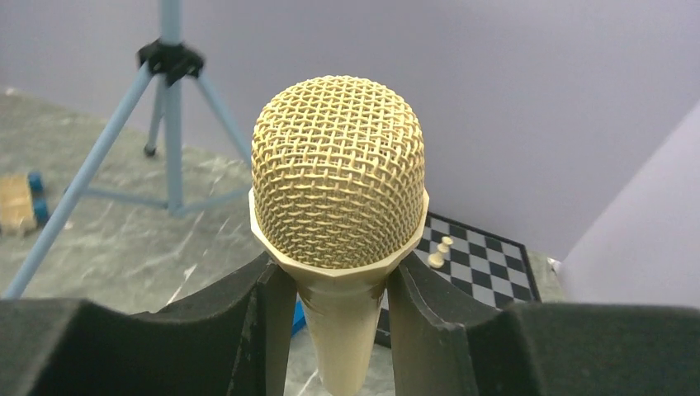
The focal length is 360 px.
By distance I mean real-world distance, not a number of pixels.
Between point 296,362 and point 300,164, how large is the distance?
40.0cm

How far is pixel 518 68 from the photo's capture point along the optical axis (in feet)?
1.830

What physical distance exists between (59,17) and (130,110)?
1.439ft

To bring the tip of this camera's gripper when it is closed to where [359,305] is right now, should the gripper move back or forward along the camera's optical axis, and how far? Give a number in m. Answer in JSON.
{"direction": "back", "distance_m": 0.033}

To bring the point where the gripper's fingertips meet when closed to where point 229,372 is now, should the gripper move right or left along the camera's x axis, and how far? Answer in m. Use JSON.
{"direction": "left", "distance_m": 0.018}

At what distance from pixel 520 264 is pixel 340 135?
659mm

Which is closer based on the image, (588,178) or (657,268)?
(657,268)

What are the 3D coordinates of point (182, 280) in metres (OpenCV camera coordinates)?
(-0.225, 0.109, 0.462)

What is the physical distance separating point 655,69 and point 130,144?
87.9 centimetres

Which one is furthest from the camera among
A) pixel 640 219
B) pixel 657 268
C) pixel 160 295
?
pixel 640 219

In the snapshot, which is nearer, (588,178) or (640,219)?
(640,219)

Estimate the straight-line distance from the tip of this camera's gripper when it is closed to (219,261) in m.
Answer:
0.403

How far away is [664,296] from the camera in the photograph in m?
0.499

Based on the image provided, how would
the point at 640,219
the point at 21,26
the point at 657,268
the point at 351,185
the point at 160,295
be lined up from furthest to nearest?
the point at 21,26 > the point at 640,219 > the point at 657,268 > the point at 160,295 > the point at 351,185

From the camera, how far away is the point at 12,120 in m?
0.622

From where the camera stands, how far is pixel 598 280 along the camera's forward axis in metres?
0.625

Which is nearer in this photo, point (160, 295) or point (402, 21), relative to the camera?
point (160, 295)

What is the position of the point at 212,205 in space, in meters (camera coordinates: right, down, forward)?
(-0.224, 0.013, 0.557)

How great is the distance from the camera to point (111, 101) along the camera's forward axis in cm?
68.4

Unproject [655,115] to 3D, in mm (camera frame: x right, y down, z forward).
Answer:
(476, -129, 563)

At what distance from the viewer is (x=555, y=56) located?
0.542 meters

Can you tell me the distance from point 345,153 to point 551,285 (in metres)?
0.705

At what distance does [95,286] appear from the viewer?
1.383ft

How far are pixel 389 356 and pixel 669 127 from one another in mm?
570

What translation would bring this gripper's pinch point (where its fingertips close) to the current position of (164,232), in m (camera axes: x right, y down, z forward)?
(-0.272, 0.033, 0.366)

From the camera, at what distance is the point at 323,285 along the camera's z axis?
98 mm

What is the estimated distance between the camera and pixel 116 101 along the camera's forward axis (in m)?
0.679
